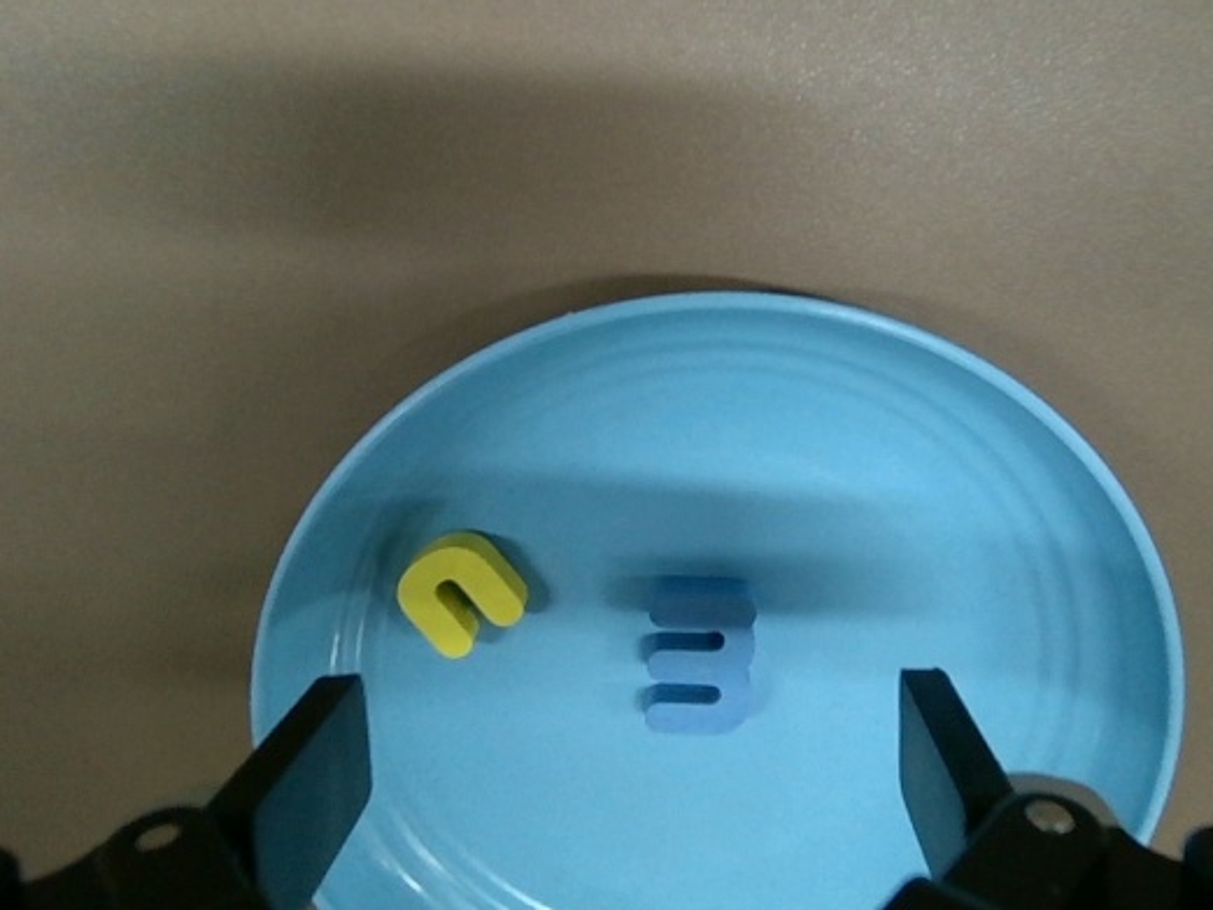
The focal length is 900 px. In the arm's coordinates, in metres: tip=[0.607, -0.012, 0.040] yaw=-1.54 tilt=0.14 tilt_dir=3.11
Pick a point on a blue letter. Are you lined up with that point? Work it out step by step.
Blue letter: pixel (699, 655)
Going straight down, the gripper lands at: (645, 574)
Gap right in the picture ≈ 0.012 m
Gap up in the picture ≈ -0.017 m
Picture right, in the arm's axes = (cos(yaw), sin(yaw)) = (cos(-1.54), sin(-1.54)) = (0.031, -1.000)
Picture up, in the arm's axes = (-sin(yaw), cos(yaw)) = (1.000, 0.031)
Move = gap right × picture right + gap up × picture up = 0.012 × (0.031, -1.000) + (-0.017) × (1.000, 0.031) = (-0.017, -0.013) m
Target = tip + move = (0.607, -0.012) + (-0.017, -0.013) = (0.590, -0.025) m
Length of the move = √((-0.017)² + (-0.013)²) = 0.021 m
Lined up (within 0.02 m)? 0.021 ≥ 0.02, so no
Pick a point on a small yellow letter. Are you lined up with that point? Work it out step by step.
Small yellow letter: pixel (464, 592)
Going straight down, the gripper lands at: (645, 574)
Gap right in the picture ≈ -0.041 m
Gap up in the picture ≈ -0.004 m
Picture right, in the arm's axes = (cos(yaw), sin(yaw)) = (cos(-1.54), sin(-1.54)) = (0.031, -1.000)
Picture up, in the arm's axes = (-sin(yaw), cos(yaw)) = (1.000, 0.031)
Move = gap right × picture right + gap up × picture up = -0.041 × (0.031, -1.000) + (-0.004) × (1.000, 0.031) = (-0.005, 0.041) m
Target = tip + move = (0.607, -0.012) + (-0.005, 0.041) = (0.602, 0.029) m
Length of the move = √((-0.005)² + 0.041²) = 0.041 m
Lined up (within 0.02 m)? 0.041 ≥ 0.02, so no
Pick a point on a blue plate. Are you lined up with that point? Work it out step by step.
Blue plate: pixel (995, 489)
Going straight down, the gripper lands at: (645, 574)
Gap right in the picture ≈ 0.076 m
Gap up in the picture ≈ 0.022 m
Picture right, in the arm's axes = (cos(yaw), sin(yaw)) = (cos(-1.54), sin(-1.54)) = (0.031, -1.000)
Picture up, in the arm's axes = (-sin(yaw), cos(yaw)) = (1.000, 0.031)
Move = gap right × picture right + gap up × picture up = 0.076 × (0.031, -1.000) + 0.022 × (1.000, 0.031) = (0.024, -0.075) m
Target = tip + move = (0.607, -0.012) + (0.024, -0.075) = (0.631, -0.087) m
Length of the move = √(0.024² + (-0.075)²) = 0.079 m
Lined up (within 0.02 m)? 0.079 ≥ 0.02, so no
